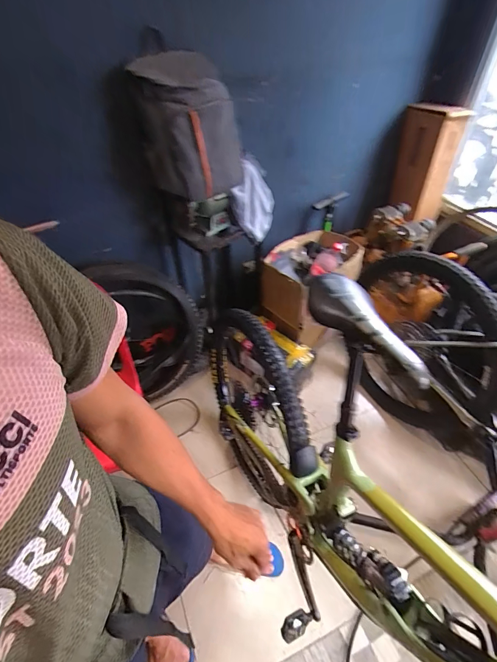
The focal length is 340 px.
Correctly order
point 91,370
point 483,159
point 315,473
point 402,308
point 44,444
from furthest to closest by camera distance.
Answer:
point 483,159 > point 402,308 > point 315,473 > point 91,370 > point 44,444

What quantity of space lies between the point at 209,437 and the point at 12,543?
4.311 ft

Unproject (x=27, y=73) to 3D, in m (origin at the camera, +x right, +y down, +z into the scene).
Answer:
(-0.701, -0.817, 1.093)

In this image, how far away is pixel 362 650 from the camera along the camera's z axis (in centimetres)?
103.1

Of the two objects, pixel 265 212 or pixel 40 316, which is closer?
pixel 40 316

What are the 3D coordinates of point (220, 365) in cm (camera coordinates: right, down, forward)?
(-11.8, 14.3, 143.4)

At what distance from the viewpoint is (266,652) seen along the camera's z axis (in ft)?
3.402

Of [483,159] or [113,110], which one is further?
[483,159]

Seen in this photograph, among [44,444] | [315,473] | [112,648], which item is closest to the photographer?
[44,444]

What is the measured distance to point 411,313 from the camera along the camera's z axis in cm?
156.0

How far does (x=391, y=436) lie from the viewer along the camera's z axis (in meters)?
1.527

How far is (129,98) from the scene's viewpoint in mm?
999

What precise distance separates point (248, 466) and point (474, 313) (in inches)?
40.23

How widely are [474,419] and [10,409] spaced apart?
1349 millimetres

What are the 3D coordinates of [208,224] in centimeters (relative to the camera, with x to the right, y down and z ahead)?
(-14.9, -39.8, 128.4)

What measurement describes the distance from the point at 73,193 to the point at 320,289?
4.070 ft

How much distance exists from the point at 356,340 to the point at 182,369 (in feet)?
3.548

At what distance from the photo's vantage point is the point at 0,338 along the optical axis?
0.214 m

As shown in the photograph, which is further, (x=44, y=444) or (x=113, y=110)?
(x=113, y=110)

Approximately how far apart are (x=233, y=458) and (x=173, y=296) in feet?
2.349

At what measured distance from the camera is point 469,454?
4.497 feet

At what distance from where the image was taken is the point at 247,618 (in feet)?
3.600

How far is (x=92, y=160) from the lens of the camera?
1.235 meters
